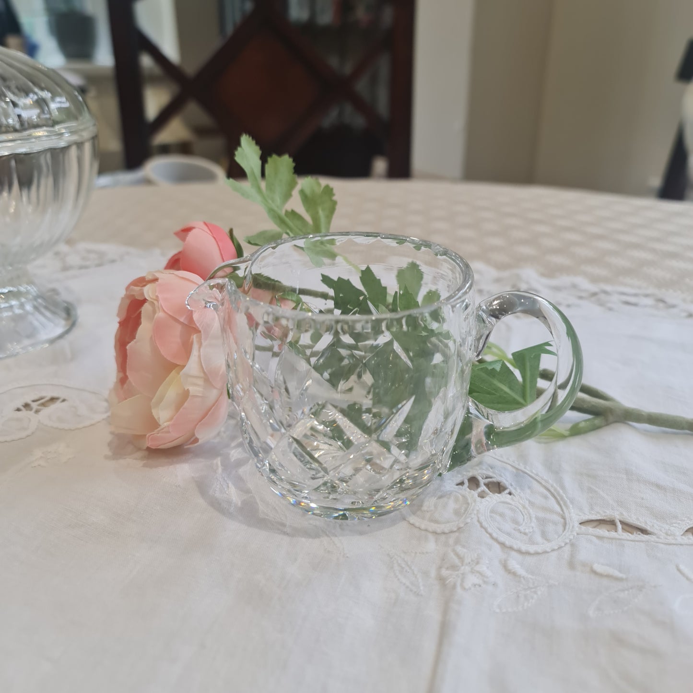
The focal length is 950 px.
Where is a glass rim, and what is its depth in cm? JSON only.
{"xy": [358, 318], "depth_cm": 25.4}
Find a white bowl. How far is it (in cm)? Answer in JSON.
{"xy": [182, 170], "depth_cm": 86.4}
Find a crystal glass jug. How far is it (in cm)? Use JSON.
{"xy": [368, 367], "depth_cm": 26.5}
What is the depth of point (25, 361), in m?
0.39
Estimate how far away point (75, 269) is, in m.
0.50
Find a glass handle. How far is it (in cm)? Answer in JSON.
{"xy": [551, 398], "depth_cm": 29.7}
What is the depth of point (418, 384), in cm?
26.6
